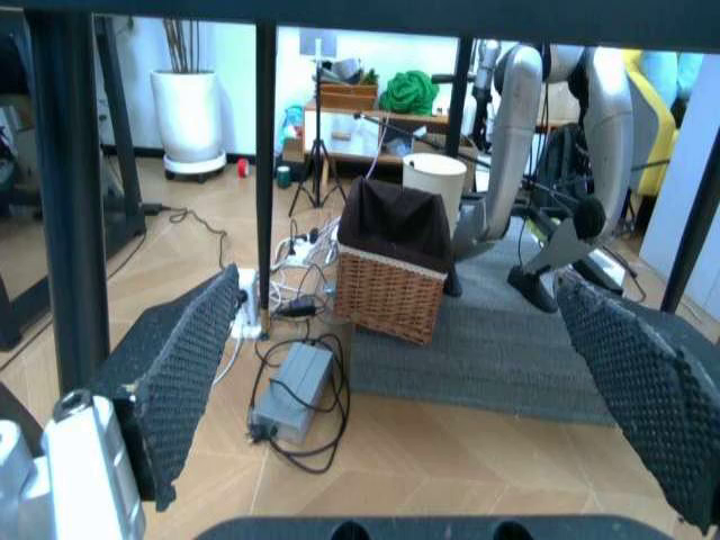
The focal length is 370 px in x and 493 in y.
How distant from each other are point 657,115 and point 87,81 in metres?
2.352

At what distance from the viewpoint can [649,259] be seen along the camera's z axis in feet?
5.965

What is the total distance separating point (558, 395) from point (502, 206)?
1.381 feet

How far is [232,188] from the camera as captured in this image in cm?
229.3

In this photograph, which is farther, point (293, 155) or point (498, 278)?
point (293, 155)

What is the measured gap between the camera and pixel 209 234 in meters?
1.784

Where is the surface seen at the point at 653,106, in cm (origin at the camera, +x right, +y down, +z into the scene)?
(150.9, -62.8, 185.4)

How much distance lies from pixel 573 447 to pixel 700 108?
4.620ft

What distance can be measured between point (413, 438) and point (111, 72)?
62.75 inches

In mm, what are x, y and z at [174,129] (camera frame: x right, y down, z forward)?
(-1103, -631, 2174)

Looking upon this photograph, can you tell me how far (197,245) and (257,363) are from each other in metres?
0.776

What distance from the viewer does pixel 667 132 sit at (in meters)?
1.817

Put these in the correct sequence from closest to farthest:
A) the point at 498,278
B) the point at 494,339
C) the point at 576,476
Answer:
1. the point at 576,476
2. the point at 494,339
3. the point at 498,278

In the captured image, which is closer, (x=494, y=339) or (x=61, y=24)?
(x=61, y=24)

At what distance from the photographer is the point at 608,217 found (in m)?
0.994

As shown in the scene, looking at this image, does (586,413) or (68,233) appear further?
(586,413)

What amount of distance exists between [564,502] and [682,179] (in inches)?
57.74

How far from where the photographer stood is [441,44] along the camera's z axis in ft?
7.748

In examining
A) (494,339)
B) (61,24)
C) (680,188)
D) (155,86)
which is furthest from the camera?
(155,86)

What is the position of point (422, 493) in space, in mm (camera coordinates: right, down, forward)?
(149, 389, 844)

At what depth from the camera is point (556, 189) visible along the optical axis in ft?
6.385

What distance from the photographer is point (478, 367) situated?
1.000 meters

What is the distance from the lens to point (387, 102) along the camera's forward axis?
88.12 inches
